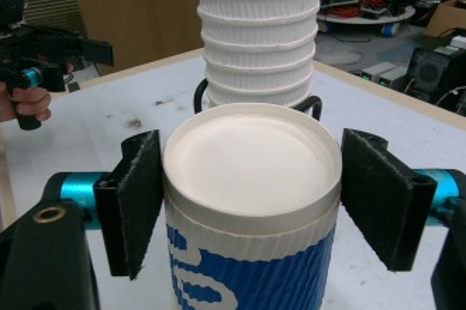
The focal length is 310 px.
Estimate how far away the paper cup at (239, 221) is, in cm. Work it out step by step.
Actual size ~ 5.0 cm
Edges: (168, 221), (334, 221)
Size in the image = 334 - 168 = 166 px
Depth = focal length * actual size / size in the image = 310 * 5.0 / 166 = 9.3 cm
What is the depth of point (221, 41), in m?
0.185
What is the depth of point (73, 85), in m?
0.575
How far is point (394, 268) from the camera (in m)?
0.079
